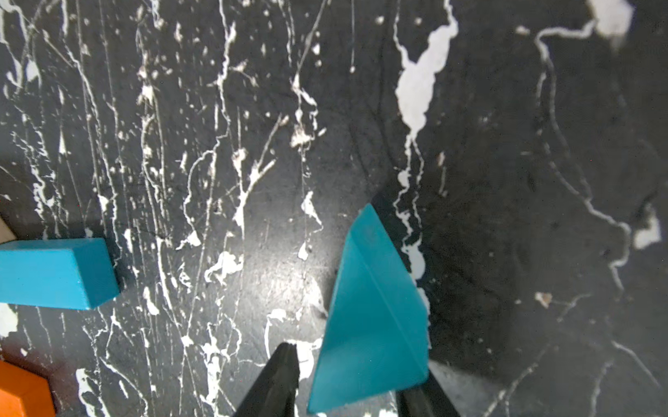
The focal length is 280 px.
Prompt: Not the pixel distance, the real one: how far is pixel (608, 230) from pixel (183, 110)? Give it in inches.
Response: 5.8

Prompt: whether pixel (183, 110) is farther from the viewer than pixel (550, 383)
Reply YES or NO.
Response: YES

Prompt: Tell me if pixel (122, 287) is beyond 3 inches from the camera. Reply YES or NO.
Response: YES

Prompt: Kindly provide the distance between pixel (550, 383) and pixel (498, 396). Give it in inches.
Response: 0.7

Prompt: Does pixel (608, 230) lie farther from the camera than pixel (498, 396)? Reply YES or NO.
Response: NO

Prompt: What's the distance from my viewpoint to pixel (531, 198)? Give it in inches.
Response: 3.1

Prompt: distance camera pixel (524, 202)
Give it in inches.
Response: 3.1

